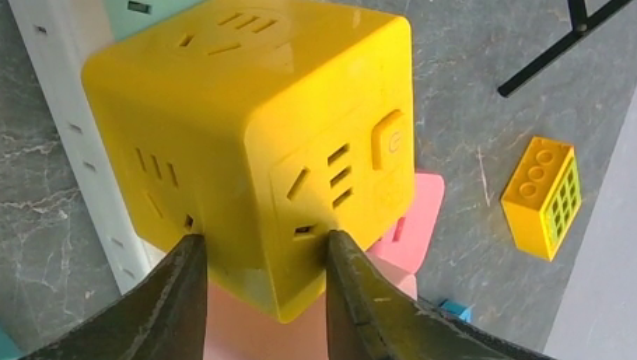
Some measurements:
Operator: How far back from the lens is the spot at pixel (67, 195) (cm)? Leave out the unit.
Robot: 18.8
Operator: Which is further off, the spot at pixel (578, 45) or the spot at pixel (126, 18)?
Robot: spot at pixel (578, 45)
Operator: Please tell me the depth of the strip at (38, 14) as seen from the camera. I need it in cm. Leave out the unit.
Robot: 14.7
